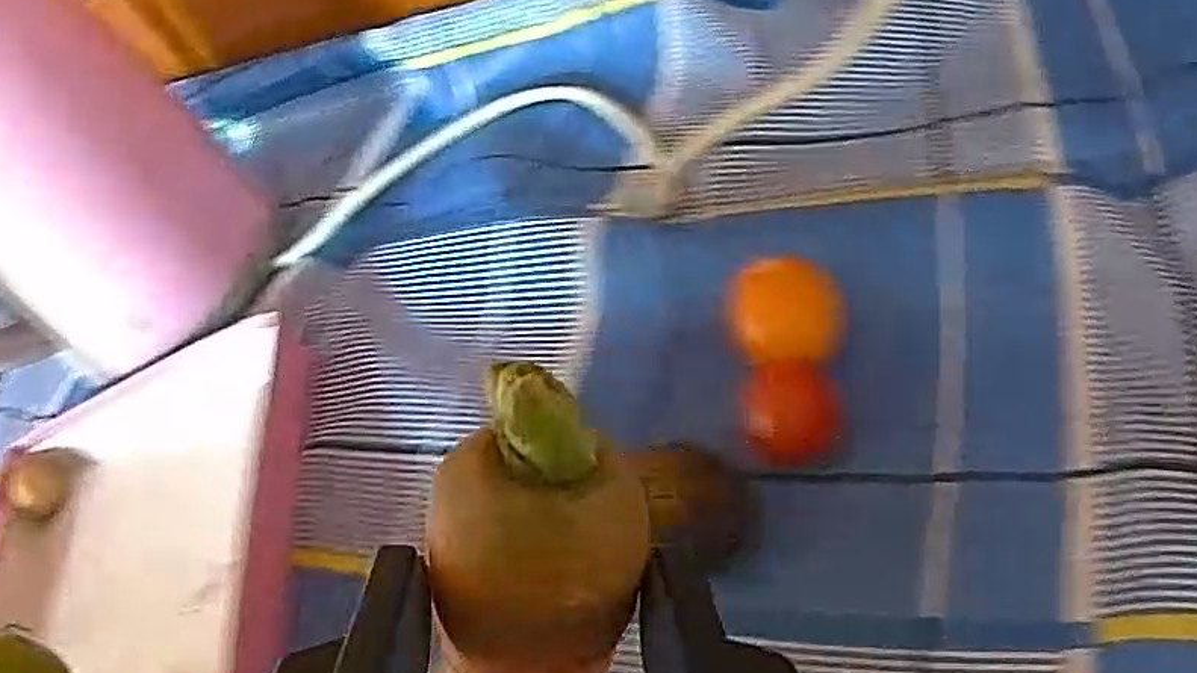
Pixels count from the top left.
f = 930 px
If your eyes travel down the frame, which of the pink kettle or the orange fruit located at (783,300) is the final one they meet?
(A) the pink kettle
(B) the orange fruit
B

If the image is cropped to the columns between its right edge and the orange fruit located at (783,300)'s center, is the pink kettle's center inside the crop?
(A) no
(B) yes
A

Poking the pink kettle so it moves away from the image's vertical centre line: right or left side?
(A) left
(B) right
B

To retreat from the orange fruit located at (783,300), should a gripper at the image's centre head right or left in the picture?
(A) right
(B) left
B

